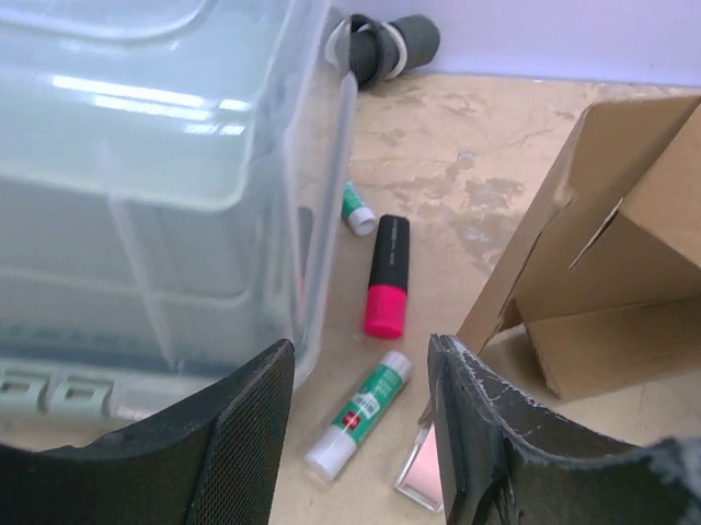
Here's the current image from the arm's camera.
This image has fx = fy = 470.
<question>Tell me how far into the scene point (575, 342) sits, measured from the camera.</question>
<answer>Roughly 329 millimeters</answer>
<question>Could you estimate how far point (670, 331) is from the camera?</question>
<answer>Roughly 344 millimeters</answer>
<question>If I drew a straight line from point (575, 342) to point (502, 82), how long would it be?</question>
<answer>Roughly 341 millimeters</answer>
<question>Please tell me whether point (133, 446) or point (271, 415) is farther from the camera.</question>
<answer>Point (271, 415)</answer>
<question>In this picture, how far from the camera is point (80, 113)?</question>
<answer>Roughly 105 millimeters</answer>
